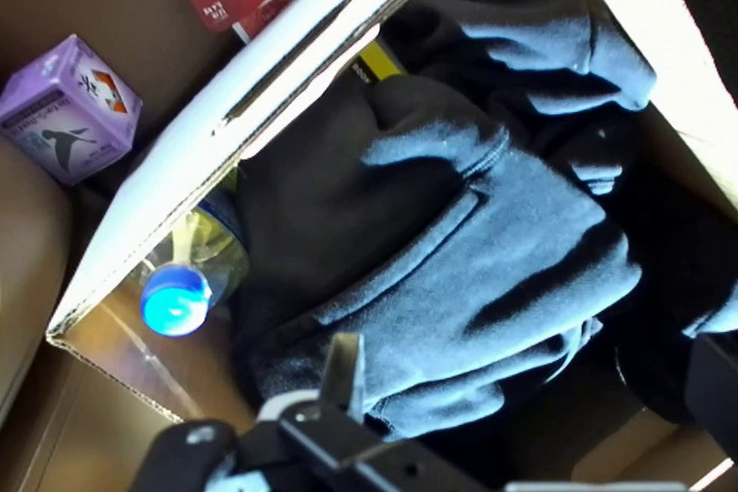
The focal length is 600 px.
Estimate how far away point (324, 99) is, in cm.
35.2
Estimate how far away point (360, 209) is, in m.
0.324
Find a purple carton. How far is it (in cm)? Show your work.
Position in the image: (67, 111)
Endpoints: (28, 155), (113, 71)
Apparent span = sqrt((113 - 28)^2 + (155 - 71)^2) = 120 px
Physical span: about 8.2 cm
Depth = focal length * physical span / apparent span = 600 * 8.2 / 120 = 41.0 cm
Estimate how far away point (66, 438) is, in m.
0.288
